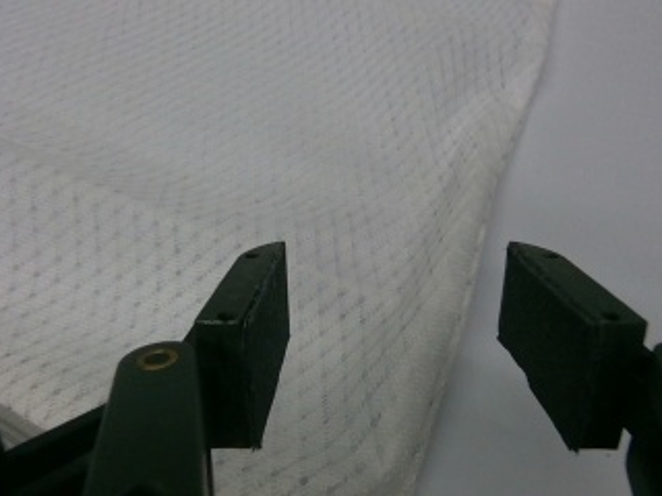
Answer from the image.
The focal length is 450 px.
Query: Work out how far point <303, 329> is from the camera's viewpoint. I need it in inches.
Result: 5.4 in
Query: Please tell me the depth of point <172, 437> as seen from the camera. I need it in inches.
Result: 2.0 in
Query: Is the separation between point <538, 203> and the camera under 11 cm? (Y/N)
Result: N
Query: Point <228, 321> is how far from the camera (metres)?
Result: 0.069 m
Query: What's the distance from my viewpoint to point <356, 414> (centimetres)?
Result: 12.5 cm
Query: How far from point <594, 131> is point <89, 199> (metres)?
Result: 0.200 m
